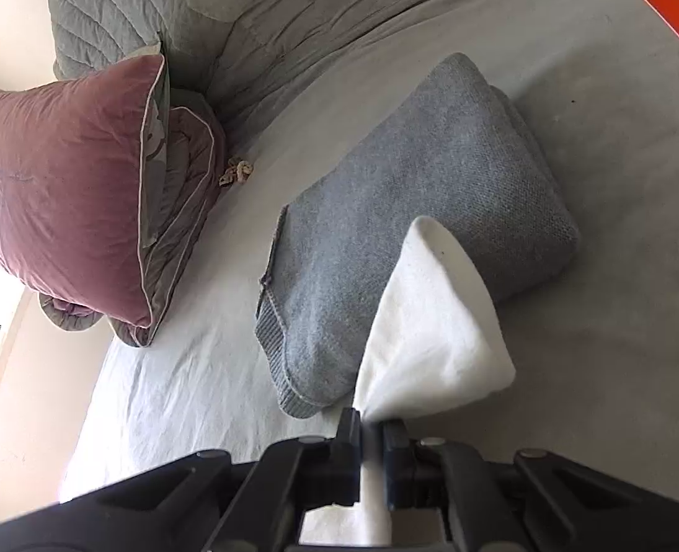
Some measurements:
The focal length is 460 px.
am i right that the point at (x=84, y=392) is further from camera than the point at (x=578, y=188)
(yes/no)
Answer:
yes
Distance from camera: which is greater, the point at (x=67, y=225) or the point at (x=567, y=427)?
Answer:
the point at (x=67, y=225)
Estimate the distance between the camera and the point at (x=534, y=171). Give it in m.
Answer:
0.171 meters
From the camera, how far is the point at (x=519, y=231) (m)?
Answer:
0.171 meters
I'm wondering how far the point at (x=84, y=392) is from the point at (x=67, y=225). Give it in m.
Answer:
1.973 meters
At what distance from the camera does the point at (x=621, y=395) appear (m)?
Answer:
0.137 meters
